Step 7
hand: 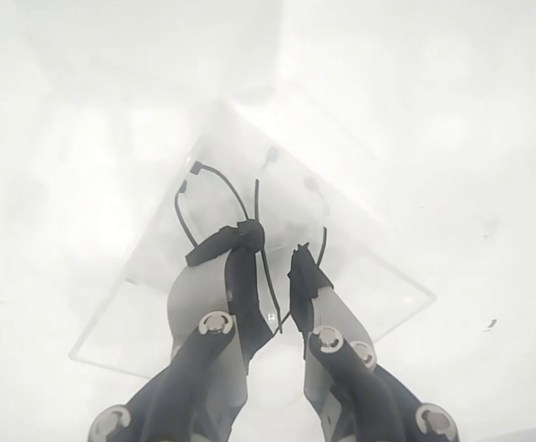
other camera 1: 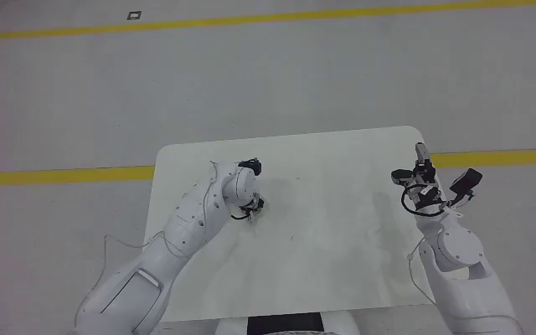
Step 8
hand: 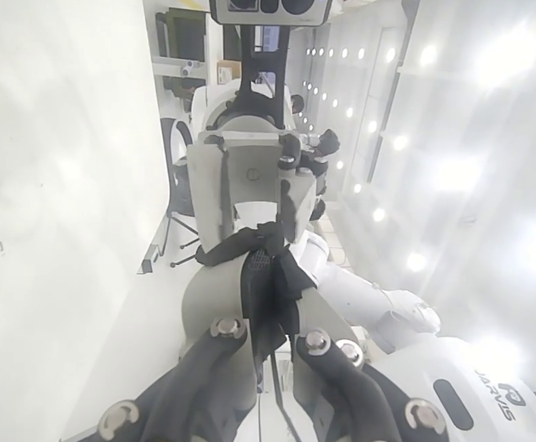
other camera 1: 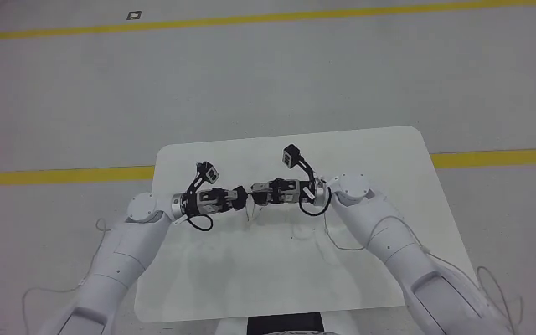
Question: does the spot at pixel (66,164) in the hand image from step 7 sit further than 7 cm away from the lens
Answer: Yep.

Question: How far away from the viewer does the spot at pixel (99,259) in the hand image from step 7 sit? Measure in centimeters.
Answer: The camera is 13.8 cm from the spot at pixel (99,259) in the hand image from step 7.

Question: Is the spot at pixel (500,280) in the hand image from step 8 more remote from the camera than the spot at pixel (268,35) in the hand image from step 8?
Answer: Yep.

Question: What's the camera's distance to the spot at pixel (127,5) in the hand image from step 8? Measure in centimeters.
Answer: 54.6 cm.

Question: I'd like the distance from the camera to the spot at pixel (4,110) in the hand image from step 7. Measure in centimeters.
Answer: That's 10.9 cm.

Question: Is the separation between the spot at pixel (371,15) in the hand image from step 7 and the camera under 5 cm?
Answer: Nope.

